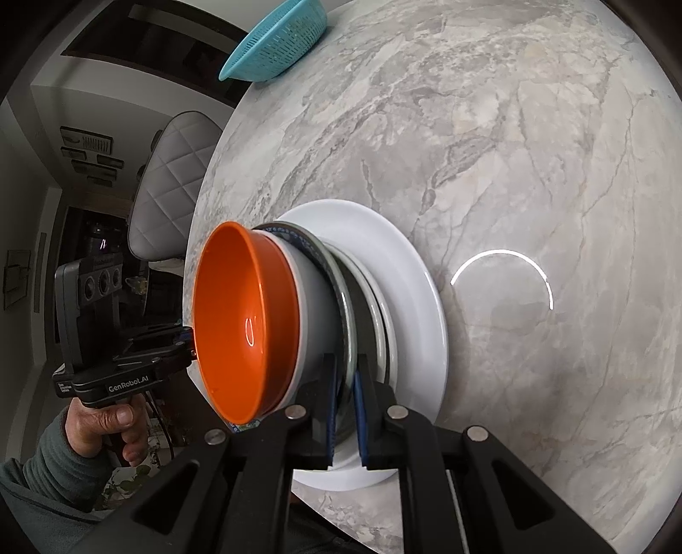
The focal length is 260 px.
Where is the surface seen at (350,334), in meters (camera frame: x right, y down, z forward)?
(0.003, 0.017, 0.113)

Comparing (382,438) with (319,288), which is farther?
(319,288)

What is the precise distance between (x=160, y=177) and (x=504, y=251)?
0.839 metres

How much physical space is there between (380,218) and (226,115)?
2227 millimetres

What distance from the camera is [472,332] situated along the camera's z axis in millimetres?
134

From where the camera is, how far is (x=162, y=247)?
1.984 feet

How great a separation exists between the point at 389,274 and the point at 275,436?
0.107m

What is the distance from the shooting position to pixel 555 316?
0.343ft

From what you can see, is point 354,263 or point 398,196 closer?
point 354,263

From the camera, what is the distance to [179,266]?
87.86 inches

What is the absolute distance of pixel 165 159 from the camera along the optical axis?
0.564 meters

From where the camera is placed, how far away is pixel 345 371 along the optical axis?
0.110 metres

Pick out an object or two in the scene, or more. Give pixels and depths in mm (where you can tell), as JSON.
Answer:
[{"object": "teal colander", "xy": [277, 43]}, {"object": "grey quilted chair", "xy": [171, 179], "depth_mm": 595}]

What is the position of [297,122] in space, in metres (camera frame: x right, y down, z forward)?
(-0.056, -0.216, 0.270)

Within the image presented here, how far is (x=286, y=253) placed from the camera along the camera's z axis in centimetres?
12.0

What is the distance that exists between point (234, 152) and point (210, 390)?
399mm

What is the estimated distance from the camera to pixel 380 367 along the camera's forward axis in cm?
13.0

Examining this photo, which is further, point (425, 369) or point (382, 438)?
point (425, 369)
